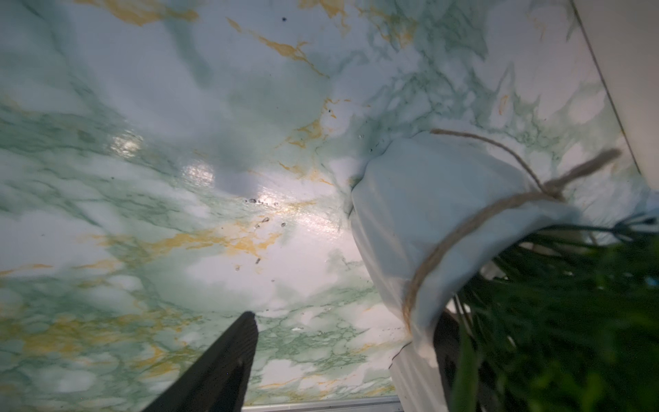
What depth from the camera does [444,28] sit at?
0.382 ft

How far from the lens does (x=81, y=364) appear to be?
141 mm

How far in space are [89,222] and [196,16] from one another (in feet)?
0.33

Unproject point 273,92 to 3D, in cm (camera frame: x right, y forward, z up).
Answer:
(-3.1, 10.6, 4.4)

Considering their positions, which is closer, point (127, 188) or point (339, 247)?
point (127, 188)

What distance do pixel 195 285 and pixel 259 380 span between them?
126 millimetres

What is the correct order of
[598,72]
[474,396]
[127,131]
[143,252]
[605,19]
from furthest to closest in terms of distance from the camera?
[598,72] → [605,19] → [143,252] → [127,131] → [474,396]

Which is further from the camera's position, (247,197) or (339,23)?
(247,197)

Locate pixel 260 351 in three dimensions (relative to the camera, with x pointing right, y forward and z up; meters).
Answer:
(-0.065, 0.189, -0.121)

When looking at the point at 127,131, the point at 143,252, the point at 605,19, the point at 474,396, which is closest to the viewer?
the point at 474,396

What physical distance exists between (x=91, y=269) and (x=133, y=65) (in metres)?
0.10

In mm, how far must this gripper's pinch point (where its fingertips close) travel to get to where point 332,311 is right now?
108

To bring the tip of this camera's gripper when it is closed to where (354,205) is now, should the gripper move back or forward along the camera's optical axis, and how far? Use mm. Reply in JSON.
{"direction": "forward", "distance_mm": 39}

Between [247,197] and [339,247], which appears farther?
[339,247]

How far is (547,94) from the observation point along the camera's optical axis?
6.25 inches

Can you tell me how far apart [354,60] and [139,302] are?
173 mm

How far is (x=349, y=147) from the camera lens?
13.0 cm

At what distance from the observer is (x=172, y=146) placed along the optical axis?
0.10m

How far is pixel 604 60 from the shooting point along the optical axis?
0.16 metres

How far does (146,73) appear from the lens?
0.292 ft

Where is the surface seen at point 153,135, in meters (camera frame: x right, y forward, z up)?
(-0.080, 0.099, 0.023)

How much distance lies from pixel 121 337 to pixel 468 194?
0.21 m

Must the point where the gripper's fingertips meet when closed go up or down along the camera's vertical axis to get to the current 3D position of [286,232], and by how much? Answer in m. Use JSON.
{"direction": "up", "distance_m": 0.028}

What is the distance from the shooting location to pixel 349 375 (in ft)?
0.84

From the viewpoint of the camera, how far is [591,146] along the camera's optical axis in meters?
0.20

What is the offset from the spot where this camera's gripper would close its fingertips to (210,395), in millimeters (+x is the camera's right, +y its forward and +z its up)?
(-37, -29, -4)

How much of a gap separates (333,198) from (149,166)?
92 millimetres
